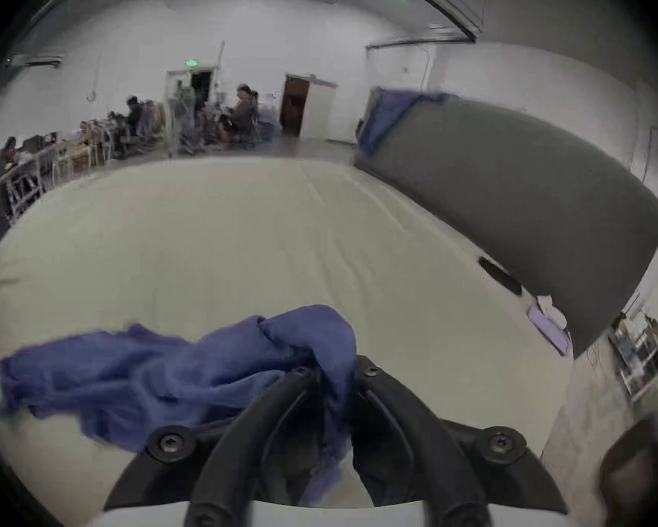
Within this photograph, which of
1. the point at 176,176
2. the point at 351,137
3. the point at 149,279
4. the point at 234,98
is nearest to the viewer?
the point at 149,279

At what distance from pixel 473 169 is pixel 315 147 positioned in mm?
5401

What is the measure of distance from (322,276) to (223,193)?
43.3cm

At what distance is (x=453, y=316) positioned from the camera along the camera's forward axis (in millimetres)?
341

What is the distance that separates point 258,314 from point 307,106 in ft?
23.79

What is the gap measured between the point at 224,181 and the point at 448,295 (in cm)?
74.3

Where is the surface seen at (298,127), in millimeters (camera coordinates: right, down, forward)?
(-1011, -4384, 6008)

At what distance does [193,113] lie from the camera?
235.7 centimetres

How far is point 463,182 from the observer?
626 mm

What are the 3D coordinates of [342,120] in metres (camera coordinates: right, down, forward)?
(0.428, -4.808, 6.227)

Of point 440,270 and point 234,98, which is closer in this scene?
point 440,270

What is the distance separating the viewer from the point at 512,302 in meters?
0.40

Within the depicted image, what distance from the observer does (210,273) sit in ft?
1.03

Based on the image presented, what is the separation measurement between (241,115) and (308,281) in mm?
4057

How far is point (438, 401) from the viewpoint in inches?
8.34

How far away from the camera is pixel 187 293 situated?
272 millimetres

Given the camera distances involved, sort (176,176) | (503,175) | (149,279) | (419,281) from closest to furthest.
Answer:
(149,279) < (419,281) < (503,175) < (176,176)

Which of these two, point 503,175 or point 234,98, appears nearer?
point 503,175

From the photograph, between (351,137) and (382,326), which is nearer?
(382,326)

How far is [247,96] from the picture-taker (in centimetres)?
300.4

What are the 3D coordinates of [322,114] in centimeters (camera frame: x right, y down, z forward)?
(-24.9, -479.8, 586.6)

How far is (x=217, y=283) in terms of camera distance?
0.990ft

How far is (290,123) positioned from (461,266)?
716.3 centimetres
